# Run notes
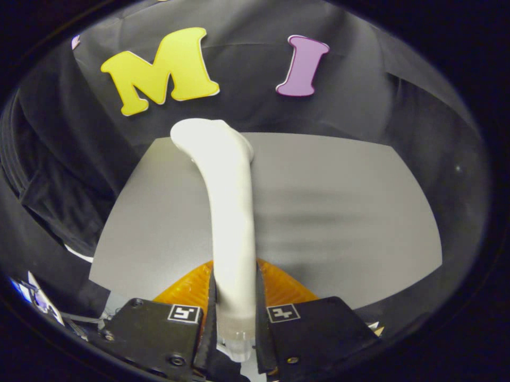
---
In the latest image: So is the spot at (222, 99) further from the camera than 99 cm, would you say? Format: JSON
{"result": false}

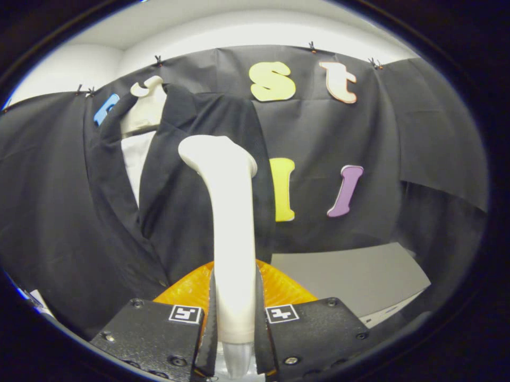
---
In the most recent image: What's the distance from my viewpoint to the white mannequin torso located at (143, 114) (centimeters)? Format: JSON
{"result_cm": 26}

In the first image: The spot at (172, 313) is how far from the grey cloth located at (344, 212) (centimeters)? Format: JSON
{"result_cm": 21}

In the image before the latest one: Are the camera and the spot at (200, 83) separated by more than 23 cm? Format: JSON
{"result": true}

